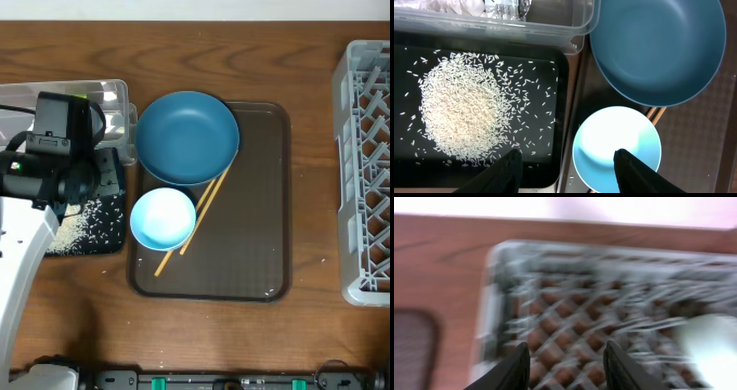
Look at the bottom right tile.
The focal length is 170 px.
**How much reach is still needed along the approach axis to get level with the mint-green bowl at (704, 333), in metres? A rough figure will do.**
Around 0.12 metres forward.

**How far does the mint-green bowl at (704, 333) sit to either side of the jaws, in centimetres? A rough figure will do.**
It comes to 19 centimetres right.

